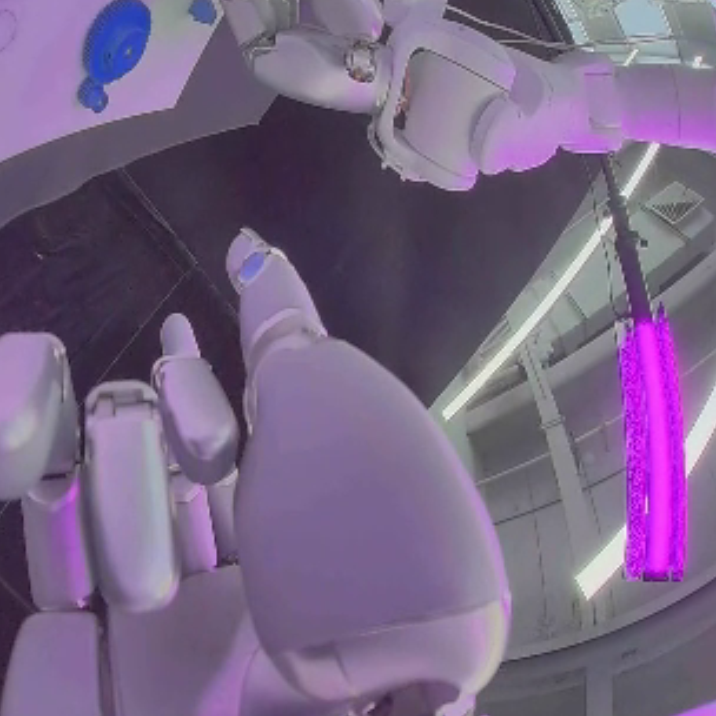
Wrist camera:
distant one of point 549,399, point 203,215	point 549,399
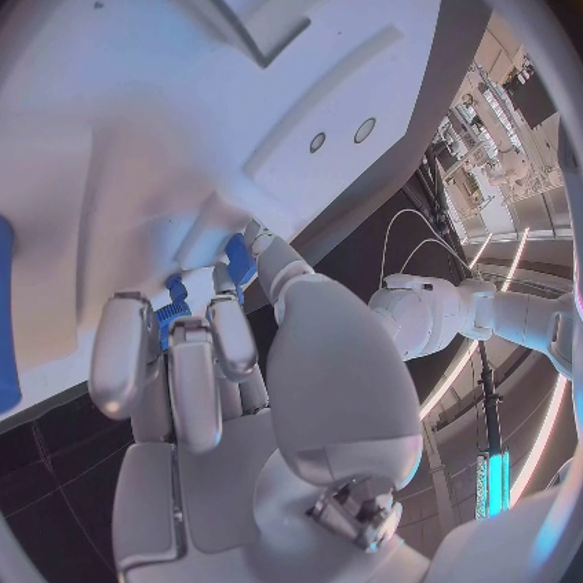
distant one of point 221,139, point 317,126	point 317,126
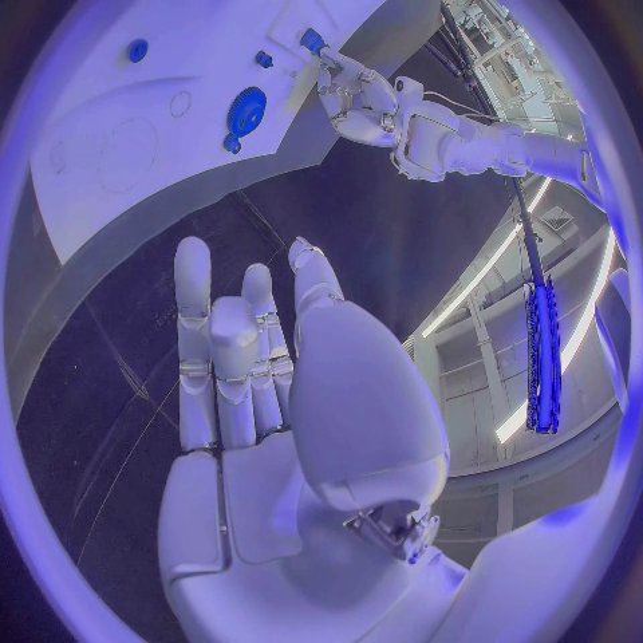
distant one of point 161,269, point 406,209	point 406,209
